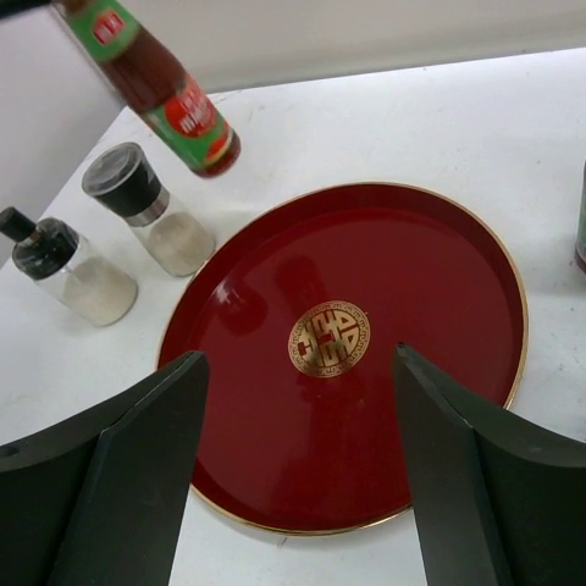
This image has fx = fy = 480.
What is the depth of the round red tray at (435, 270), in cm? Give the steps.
Real size ≈ 29.5 cm
Edges: (202, 493), (470, 215)
Size in the image = sqrt((470 - 202)^2 + (493 - 215)^2) = 386 px
Distance from the camera = focal length * real size / size in the image = 480 * 29.5 / 386 = 36.7 cm
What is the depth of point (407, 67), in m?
0.592
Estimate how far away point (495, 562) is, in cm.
6.8
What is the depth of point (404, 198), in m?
0.430
